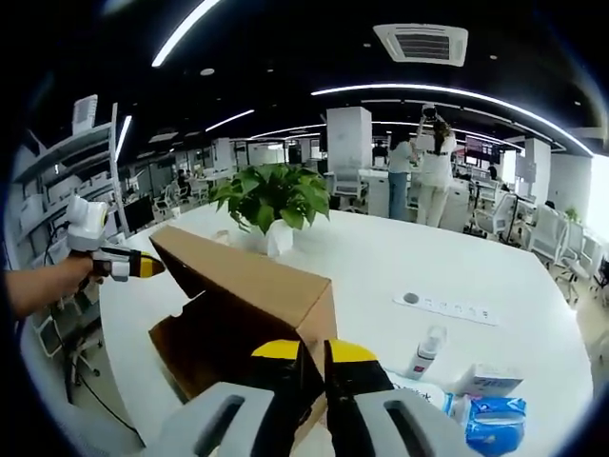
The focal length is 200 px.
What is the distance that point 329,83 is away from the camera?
3.15 metres

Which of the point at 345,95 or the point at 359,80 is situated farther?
the point at 345,95

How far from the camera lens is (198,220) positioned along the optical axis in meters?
1.14

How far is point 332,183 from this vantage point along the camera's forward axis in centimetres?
335.2

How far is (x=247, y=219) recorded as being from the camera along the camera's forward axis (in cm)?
59.9

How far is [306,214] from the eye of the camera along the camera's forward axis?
0.64 m

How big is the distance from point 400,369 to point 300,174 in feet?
1.85

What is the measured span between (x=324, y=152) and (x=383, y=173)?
2943mm

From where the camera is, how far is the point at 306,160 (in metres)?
5.65

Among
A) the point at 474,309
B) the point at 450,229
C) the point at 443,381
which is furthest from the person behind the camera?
the point at 450,229

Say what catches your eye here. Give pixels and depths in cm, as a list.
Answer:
- shoe box (205, 352): 25.0 cm

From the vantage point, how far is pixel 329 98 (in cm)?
424.4

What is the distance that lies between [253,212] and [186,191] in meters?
5.55

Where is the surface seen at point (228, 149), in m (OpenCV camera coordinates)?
(-2.884, -3.182, 5.776)

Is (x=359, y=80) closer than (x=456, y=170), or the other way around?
(x=359, y=80)

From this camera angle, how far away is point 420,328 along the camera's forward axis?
0.35 m

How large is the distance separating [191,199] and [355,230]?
5.37 metres

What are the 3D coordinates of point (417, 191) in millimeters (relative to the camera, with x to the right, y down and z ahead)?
(1527, -788, 2654)
